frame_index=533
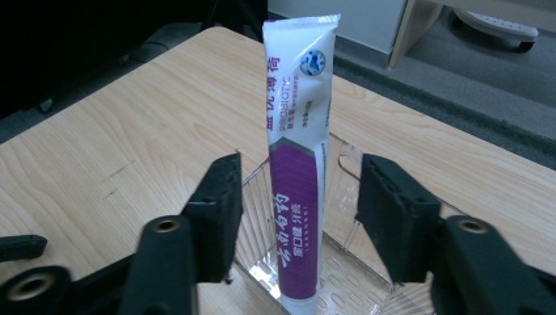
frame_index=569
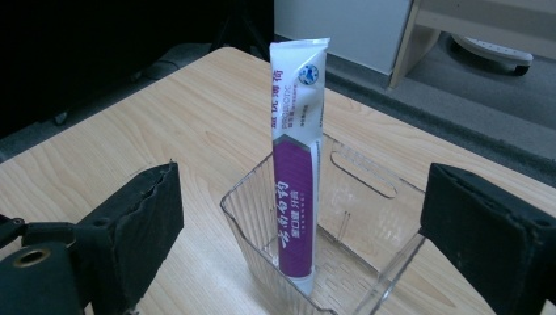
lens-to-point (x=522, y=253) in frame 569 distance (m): 0.060
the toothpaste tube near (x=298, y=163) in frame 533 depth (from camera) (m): 0.161
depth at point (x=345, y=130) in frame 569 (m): 0.375
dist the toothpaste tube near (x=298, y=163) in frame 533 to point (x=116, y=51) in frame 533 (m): 1.458
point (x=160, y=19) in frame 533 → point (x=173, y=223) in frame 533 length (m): 1.566
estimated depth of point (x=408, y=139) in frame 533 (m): 0.316
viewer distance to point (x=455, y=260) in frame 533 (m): 0.060
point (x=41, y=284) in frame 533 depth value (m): 0.054
